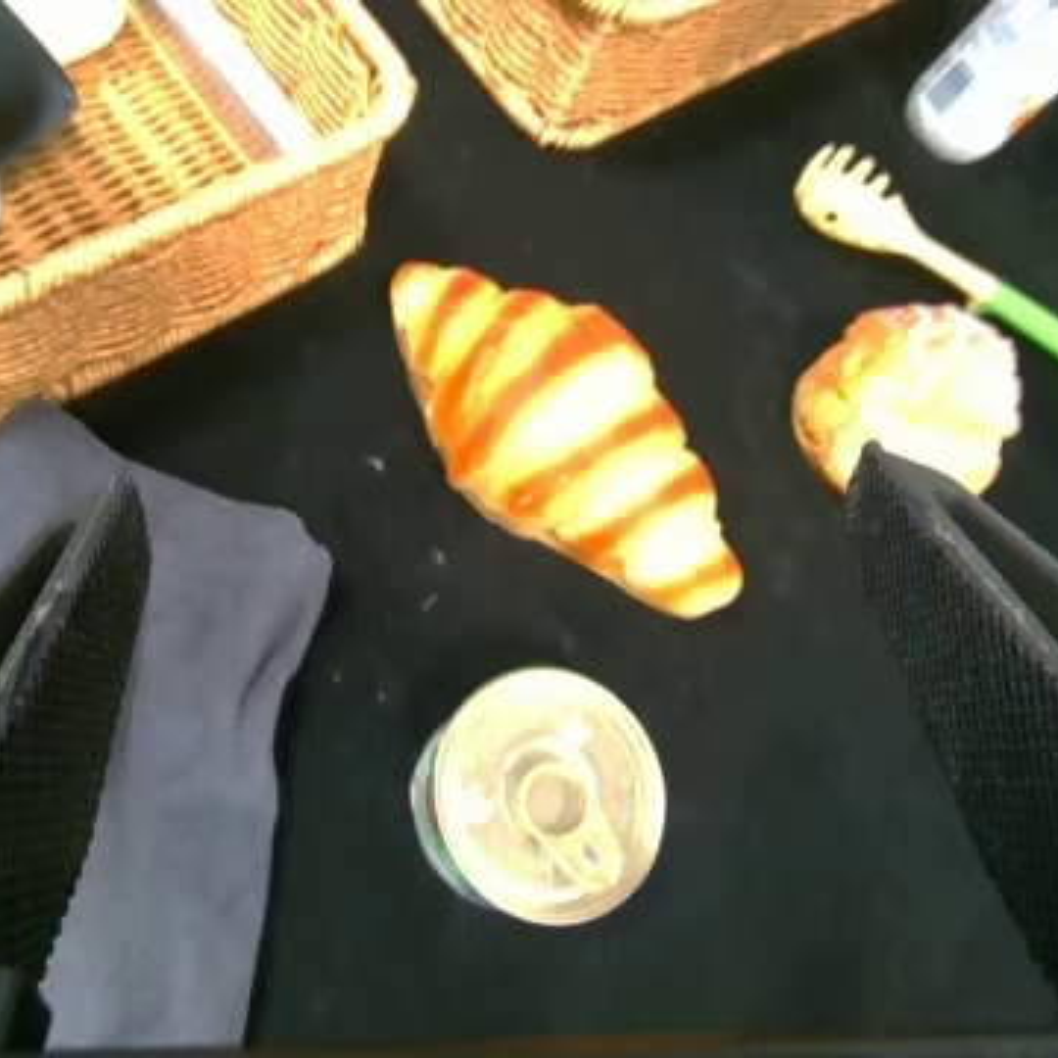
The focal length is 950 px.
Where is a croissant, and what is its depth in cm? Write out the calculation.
Location: (571, 433)
Endpoints: (474, 272), (644, 604)
Size in the image = √((644 - 474)² + (604 - 272)²) = 373 px
Physical size ≈ 12.5 cm
Depth = focal length · physical size / size in the image = 950 · 12.5 / 373 = 31.8 cm
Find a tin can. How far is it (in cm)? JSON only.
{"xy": [539, 797], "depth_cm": 25.6}
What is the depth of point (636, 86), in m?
0.394
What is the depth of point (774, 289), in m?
0.398
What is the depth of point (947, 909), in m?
0.311
